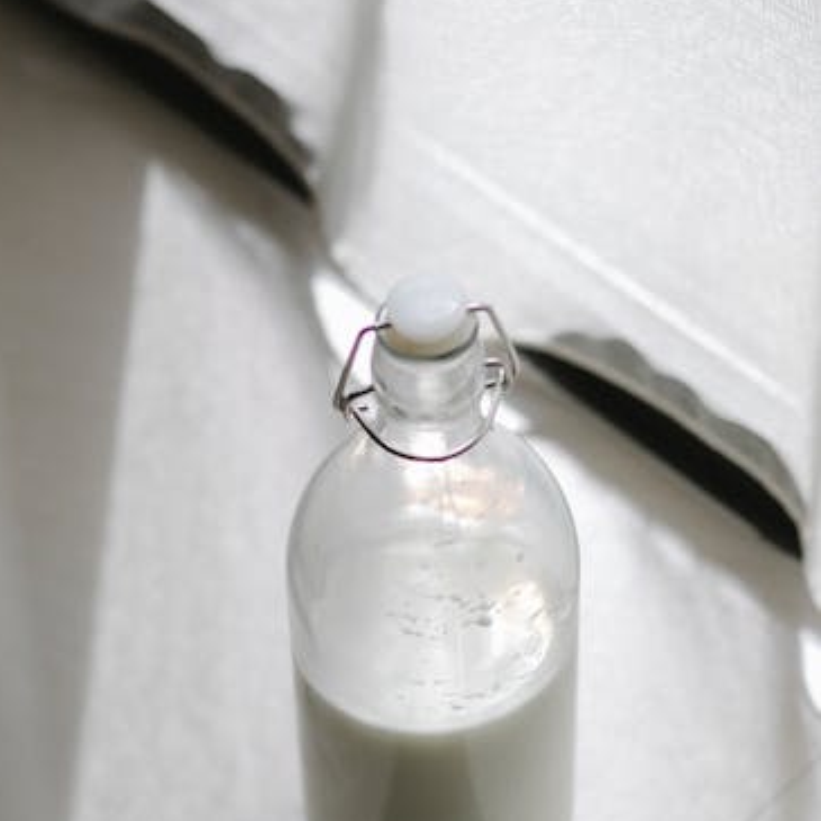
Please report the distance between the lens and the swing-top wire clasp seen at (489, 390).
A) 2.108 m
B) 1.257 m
B
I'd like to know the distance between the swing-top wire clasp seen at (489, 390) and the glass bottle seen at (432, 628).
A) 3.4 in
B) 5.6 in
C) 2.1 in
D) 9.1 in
A
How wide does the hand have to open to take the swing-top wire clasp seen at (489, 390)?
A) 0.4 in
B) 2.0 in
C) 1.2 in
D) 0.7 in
B
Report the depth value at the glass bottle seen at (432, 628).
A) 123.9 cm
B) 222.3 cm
A
